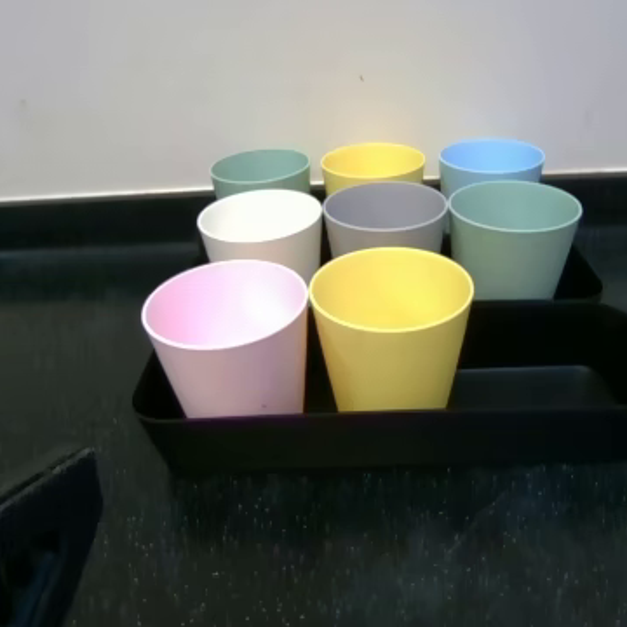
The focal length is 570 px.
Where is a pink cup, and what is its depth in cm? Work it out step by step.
Location: (223, 314)
Edges: (222, 262), (230, 415)
Span in the image = √((230 - 222)² + (415 - 262)²) = 153 px
Physical span ≈ 7.8 cm
Depth = focal length × physical span / span in the image = 570 × 7.8 / 153 = 29.1 cm
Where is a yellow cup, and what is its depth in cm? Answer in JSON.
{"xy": [391, 293], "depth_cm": 29.9}
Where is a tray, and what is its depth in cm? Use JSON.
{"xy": [565, 380], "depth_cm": 33.0}
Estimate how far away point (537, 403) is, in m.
0.32
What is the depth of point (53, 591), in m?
0.09
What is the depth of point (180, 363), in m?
0.24
